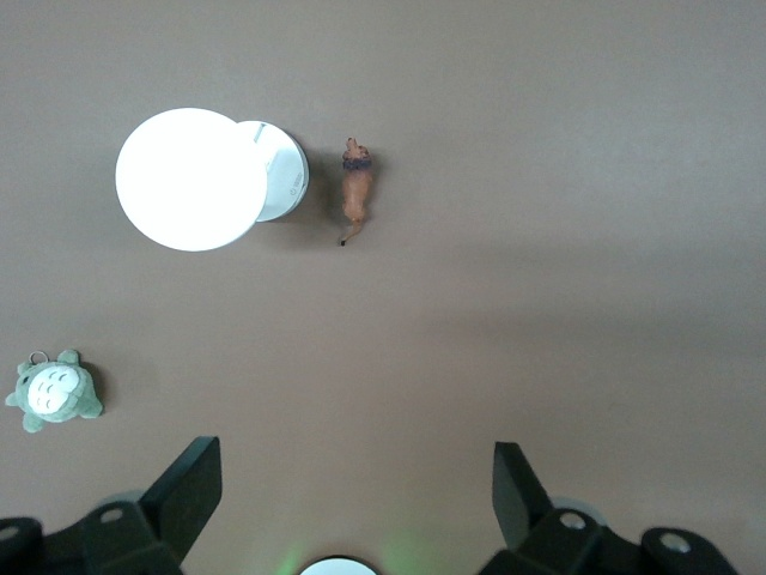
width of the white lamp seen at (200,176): 111 millimeters
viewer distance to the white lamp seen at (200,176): 370 millimeters
